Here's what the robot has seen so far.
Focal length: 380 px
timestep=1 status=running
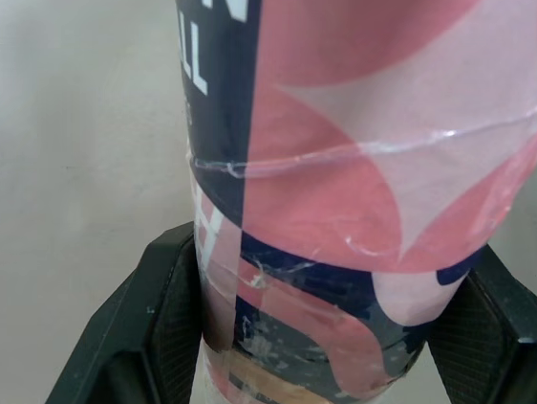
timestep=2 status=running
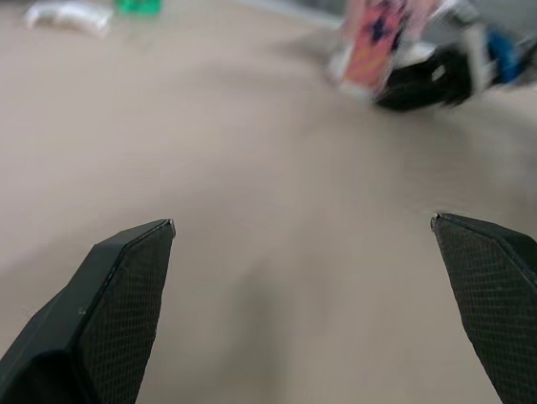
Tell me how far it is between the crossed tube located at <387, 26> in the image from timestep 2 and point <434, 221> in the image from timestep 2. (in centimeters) About 34.4cm.
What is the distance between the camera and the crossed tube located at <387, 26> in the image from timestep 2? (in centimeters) About 38.3cm.
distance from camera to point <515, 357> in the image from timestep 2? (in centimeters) About 6.8cm.
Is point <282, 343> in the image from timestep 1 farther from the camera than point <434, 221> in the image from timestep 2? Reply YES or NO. NO.
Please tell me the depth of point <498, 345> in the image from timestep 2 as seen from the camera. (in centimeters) About 7.3cm.
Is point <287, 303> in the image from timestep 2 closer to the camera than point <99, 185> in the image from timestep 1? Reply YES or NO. NO.
